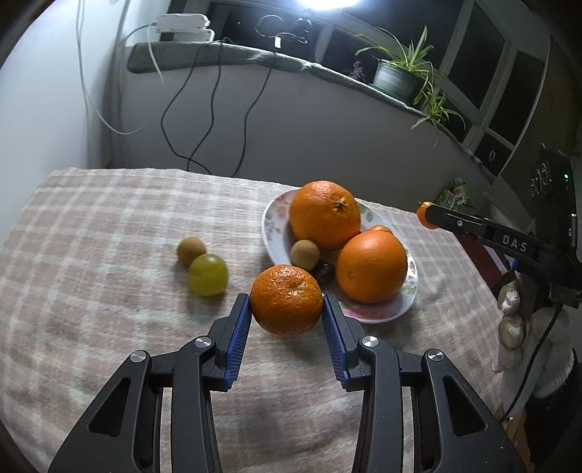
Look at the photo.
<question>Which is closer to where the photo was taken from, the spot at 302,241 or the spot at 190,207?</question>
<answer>The spot at 302,241</answer>
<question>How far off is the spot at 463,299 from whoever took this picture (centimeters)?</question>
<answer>26.9cm</answer>
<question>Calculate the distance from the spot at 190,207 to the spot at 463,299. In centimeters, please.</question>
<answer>41.7cm</answer>
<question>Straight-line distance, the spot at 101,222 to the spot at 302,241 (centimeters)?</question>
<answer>21.5cm</answer>
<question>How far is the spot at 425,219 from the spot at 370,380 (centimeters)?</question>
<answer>17.5cm</answer>
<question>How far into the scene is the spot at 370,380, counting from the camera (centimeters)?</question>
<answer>6.4cm</answer>
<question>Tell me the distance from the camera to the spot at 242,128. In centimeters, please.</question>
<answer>49.7cm</answer>
